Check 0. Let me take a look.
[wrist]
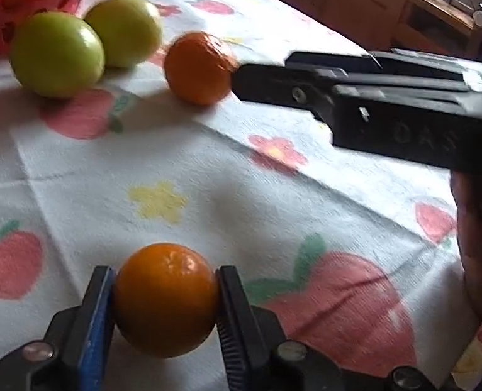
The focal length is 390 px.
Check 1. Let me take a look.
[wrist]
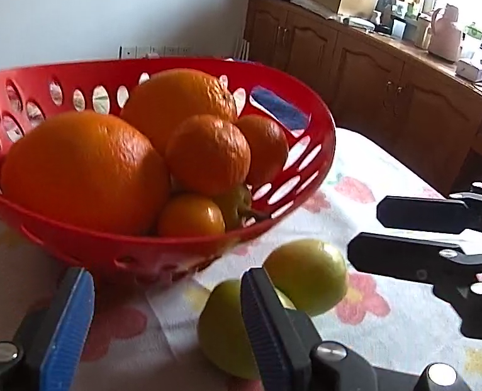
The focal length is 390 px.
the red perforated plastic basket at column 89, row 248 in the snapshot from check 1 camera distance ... 147 mm
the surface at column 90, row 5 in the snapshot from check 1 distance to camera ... 1696 mm
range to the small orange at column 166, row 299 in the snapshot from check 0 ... 99 mm
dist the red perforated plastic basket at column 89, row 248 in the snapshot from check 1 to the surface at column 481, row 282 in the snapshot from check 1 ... 153 mm
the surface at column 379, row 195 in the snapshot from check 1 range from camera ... 380 mm
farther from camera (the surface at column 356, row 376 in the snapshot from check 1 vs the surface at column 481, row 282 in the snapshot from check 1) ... the surface at column 481, row 282 in the snapshot from check 1
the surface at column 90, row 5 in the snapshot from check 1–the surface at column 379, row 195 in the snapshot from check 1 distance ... 1860 mm
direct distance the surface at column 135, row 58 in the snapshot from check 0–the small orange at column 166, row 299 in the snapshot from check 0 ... 178 mm
